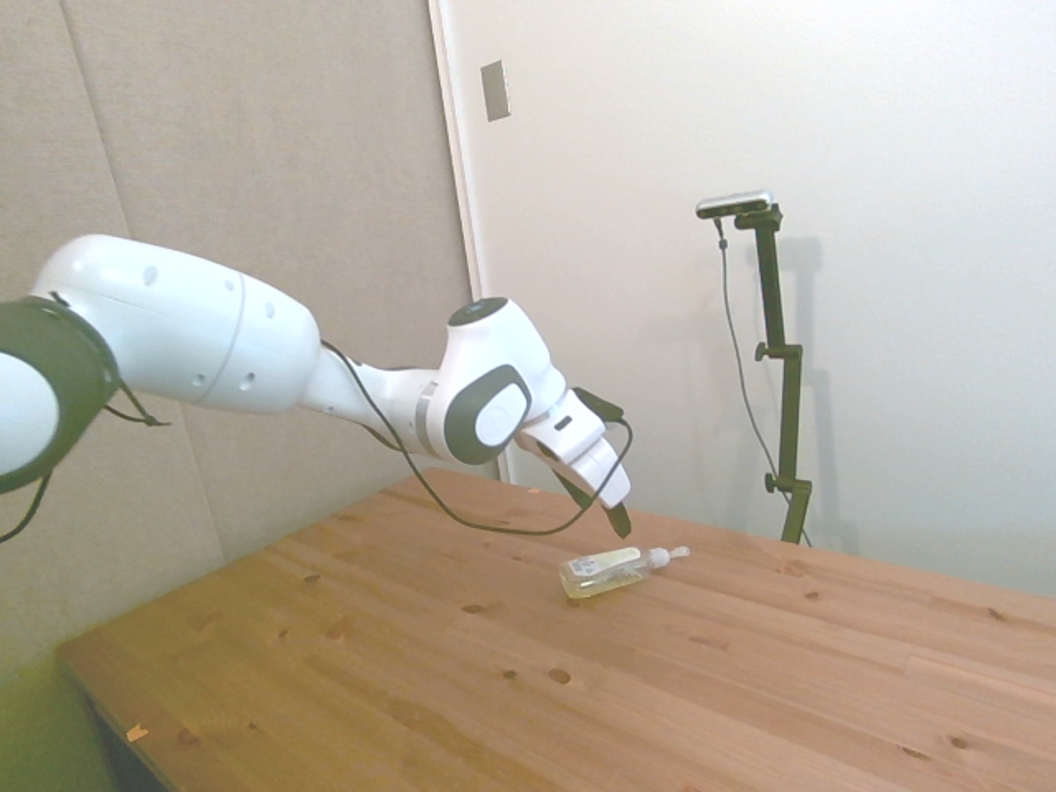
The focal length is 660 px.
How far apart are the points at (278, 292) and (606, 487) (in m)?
0.39
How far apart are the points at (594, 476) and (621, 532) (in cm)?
14.0
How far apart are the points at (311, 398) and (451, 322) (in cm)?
15.8
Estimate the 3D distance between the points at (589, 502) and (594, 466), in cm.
20.1
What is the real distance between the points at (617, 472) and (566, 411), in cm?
8.6
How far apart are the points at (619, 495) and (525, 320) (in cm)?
21.6
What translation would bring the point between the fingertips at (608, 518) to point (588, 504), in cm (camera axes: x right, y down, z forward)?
-2.3, -1.4, 3.1
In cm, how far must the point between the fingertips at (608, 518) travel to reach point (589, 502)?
4.1
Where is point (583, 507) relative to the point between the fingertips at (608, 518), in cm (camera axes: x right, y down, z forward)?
-3.0, -1.0, 2.8
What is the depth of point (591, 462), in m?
0.70
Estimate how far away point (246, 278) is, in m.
0.49
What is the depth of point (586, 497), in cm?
88.2
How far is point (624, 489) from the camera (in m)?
0.72
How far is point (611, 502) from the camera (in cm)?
71.6
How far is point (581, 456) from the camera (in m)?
0.70
